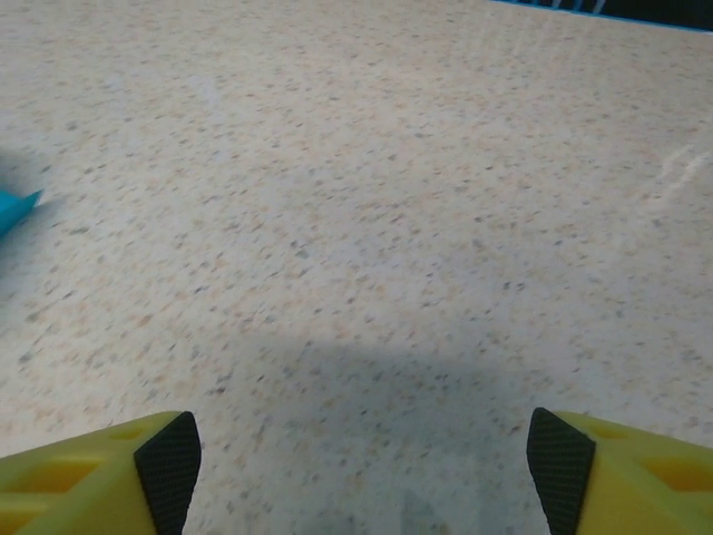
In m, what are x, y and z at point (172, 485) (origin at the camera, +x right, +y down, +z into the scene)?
(-0.035, 0.040, 0.081)

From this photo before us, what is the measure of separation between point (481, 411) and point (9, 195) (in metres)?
0.227

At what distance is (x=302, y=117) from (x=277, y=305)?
0.124 m

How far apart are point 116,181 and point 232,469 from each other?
151 mm

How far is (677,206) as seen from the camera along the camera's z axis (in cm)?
24.2

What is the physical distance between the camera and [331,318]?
18.4cm

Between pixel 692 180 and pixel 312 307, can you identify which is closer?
pixel 312 307

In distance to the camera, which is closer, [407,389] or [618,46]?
[407,389]

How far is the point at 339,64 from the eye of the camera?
0.286m

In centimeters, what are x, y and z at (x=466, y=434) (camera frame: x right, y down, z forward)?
(4.0, 6.1, 16.2)

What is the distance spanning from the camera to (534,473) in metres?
0.091

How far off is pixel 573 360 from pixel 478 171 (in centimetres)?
11.3

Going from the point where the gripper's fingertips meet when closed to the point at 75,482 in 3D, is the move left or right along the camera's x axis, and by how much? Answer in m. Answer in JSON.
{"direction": "left", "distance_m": 0.047}

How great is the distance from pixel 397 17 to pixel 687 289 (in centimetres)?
26.7

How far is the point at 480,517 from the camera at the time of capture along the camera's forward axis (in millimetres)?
147

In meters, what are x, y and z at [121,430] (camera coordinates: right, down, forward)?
(-0.043, 0.029, 0.079)

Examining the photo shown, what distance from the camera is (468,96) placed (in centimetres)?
28.0

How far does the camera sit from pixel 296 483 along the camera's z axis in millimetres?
148

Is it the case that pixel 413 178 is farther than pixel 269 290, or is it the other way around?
pixel 413 178

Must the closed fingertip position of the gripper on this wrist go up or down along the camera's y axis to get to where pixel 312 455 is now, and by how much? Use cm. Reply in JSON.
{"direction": "down", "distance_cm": 3.0}

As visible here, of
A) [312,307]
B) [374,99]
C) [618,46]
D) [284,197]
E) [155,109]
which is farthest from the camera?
[618,46]

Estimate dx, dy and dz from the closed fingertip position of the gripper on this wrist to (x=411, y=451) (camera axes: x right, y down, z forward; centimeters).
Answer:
(1.8, 3.0, 6.4)

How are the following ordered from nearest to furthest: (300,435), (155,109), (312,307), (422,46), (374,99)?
(300,435) → (312,307) → (155,109) → (374,99) → (422,46)

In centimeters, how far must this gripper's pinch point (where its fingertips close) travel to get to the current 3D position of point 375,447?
7.0

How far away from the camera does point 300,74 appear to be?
276 millimetres

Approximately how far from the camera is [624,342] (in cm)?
19.0

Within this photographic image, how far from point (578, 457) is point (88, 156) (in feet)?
0.810
